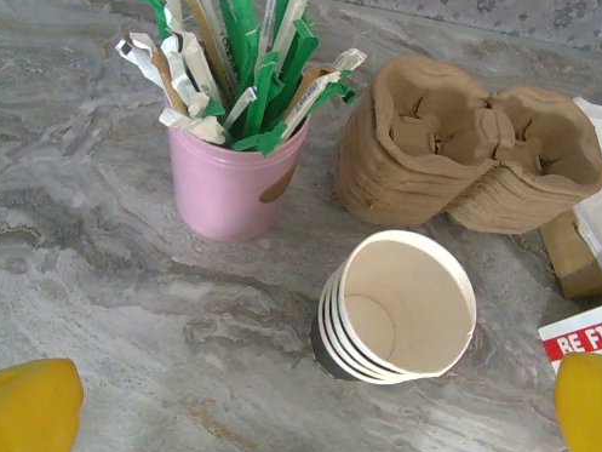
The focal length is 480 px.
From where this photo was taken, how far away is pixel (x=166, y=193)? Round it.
18 in
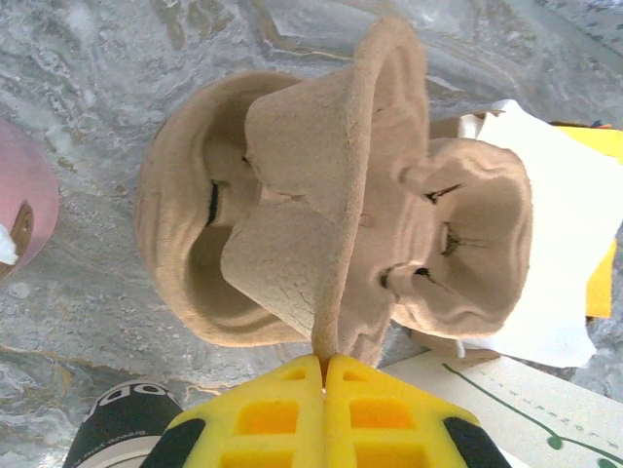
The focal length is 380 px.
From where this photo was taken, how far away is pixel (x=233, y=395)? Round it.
3 in
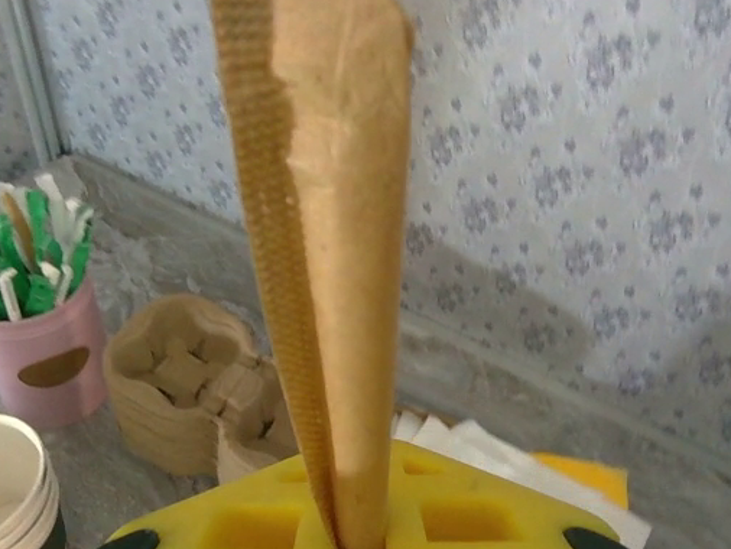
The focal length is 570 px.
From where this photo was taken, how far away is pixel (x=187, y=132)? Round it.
29 in
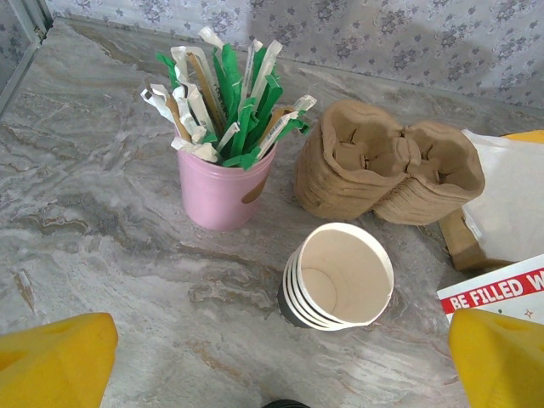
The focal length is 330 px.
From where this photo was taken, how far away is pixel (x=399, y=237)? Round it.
19 in
